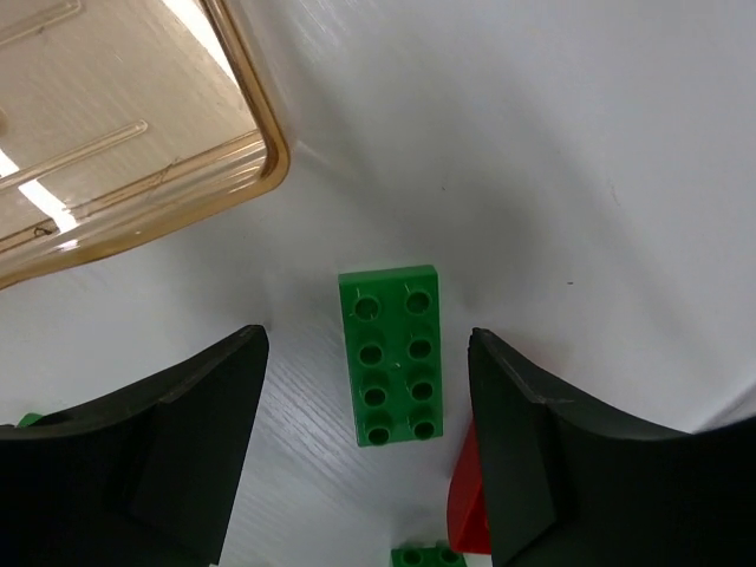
The span of the dark green eight-stud lego from edge to edge is 31 millimeters.
The distance between the camera and the tan container comes out to 137 millimeters.
distance from the dark green eight-stud lego near (391, 354) to the tan container near (267, 151) is roughly 74 millimeters
